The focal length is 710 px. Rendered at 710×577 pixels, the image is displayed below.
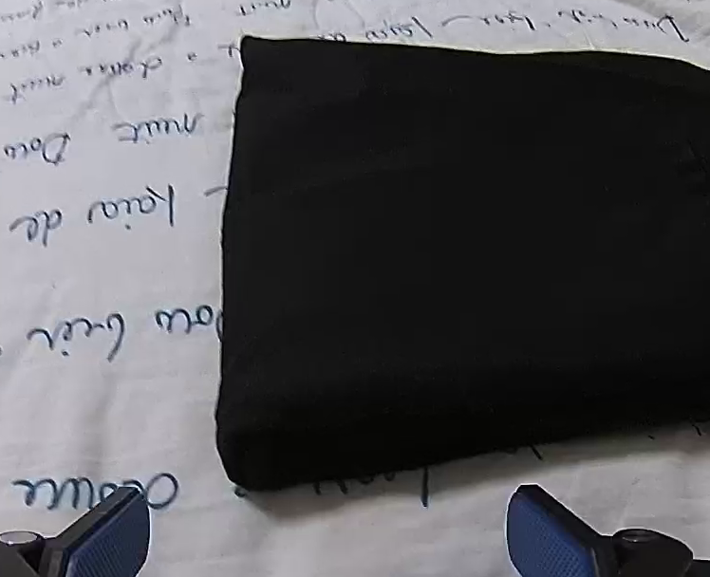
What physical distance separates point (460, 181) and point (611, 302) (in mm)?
81

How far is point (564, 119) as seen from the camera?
299 millimetres

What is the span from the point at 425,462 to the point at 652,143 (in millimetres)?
182

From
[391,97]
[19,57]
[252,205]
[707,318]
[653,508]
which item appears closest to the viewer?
[653,508]

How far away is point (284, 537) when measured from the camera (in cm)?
18.0

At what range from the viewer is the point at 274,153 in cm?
29.2

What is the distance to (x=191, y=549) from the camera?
0.175 meters

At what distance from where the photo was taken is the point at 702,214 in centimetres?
25.3

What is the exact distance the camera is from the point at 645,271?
0.766ft

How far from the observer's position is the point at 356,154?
290 millimetres

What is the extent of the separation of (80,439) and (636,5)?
1.309 feet

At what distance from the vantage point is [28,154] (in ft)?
1.027

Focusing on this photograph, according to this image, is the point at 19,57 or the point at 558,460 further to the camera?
the point at 19,57

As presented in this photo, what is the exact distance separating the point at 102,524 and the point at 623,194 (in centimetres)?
22.8

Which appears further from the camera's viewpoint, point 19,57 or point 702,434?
point 19,57

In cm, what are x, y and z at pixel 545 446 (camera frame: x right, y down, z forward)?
(5.6, 4.5, 19.8)

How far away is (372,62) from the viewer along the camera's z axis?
328mm

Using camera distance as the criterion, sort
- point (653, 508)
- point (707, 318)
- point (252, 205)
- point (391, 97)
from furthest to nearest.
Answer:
point (391, 97) → point (252, 205) → point (707, 318) → point (653, 508)

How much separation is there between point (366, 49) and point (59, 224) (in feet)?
0.551

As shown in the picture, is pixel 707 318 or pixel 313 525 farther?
pixel 707 318

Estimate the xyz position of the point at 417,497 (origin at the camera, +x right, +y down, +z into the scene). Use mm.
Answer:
(17, 57, 187)

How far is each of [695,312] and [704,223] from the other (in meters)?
0.052

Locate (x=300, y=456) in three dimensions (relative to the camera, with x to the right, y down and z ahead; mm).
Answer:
(-15, 46, 190)
